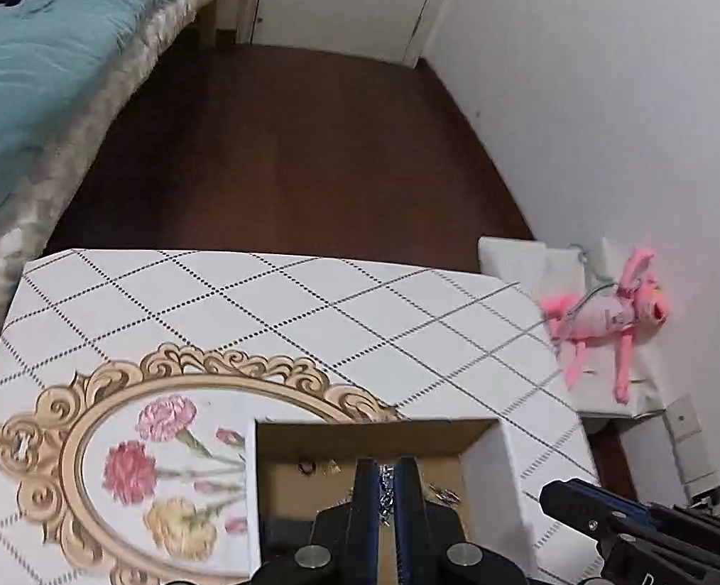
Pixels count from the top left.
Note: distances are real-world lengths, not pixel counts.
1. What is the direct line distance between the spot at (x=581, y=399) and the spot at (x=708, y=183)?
0.517 m
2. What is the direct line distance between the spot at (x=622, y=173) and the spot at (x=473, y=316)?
0.735 m
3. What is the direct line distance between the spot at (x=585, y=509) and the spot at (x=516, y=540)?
0.105 m
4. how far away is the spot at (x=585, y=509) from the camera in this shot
0.164 m
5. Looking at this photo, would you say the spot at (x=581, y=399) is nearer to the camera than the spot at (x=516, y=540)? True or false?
False
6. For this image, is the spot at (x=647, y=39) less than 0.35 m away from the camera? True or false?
False
